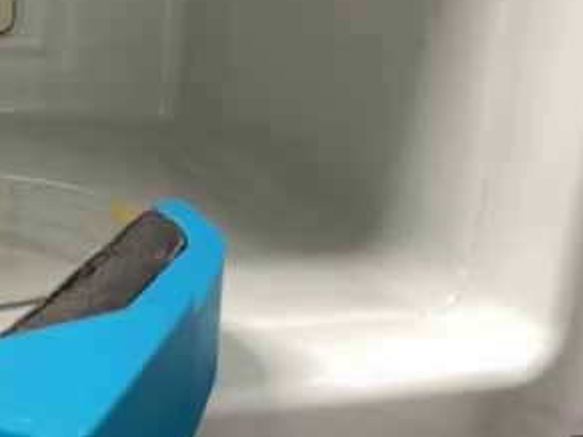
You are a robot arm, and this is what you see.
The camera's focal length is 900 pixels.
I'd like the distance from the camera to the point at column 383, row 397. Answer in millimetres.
141 millimetres
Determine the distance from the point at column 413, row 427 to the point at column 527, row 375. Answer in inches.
0.8 inches
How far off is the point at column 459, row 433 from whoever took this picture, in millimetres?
148 millimetres
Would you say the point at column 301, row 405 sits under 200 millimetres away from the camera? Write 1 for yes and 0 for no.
1
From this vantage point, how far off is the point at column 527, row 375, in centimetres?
15.0 centimetres
